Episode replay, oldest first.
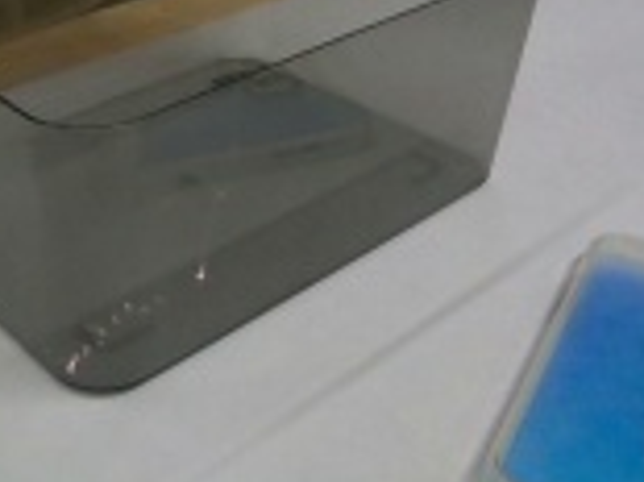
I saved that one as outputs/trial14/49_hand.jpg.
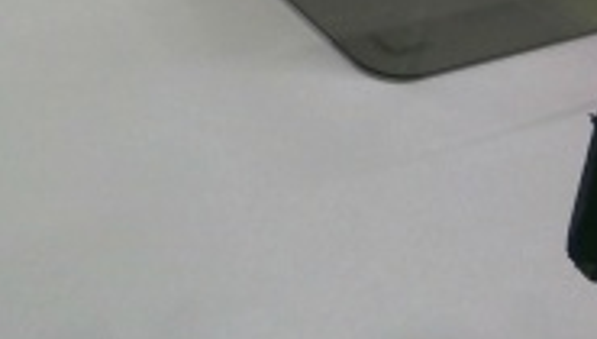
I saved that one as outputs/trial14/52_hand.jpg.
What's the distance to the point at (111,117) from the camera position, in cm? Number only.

27.2

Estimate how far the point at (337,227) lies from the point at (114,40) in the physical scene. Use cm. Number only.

14.2

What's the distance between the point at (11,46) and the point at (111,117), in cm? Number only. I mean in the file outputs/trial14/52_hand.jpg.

7.2

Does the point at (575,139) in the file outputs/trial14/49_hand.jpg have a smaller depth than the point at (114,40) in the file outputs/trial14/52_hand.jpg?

no

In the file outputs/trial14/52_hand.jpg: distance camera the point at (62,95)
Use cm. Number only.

27.8

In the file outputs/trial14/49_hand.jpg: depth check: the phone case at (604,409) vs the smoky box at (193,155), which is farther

phone case

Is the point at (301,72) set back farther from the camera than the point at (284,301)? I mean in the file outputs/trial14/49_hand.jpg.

no

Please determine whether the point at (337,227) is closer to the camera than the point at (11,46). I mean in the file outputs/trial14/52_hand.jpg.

yes

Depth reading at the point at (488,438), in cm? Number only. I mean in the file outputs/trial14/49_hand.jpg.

29.1

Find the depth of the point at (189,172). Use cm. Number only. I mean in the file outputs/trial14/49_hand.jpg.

25.8

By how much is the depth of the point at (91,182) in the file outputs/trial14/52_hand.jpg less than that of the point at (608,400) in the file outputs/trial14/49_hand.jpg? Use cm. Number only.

6.3

